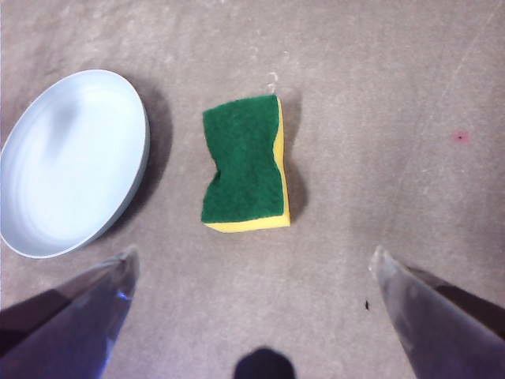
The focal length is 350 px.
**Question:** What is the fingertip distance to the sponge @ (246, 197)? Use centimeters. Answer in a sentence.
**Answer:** From the fingertips, the distance to the sponge @ (246, 197) comes to 13.1 centimeters.

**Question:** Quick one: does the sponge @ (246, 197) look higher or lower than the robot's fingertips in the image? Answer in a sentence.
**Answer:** In the image, the sponge @ (246, 197) appears higher than the robot's fingertips.

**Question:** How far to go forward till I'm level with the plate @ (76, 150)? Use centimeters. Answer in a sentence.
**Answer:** Moving straight along its axis, the tool tip reaches the level of the plate @ (76, 150) after 25.6 centimeters.

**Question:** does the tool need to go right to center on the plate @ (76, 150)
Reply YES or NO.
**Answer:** NO

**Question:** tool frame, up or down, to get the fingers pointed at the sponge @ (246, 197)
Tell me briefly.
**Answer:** It's down.

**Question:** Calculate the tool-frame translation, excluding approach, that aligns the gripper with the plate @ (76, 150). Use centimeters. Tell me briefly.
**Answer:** Move 19.4 centimeters to the left and 2.8 centimeters down.

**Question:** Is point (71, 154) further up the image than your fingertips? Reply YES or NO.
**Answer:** YES.

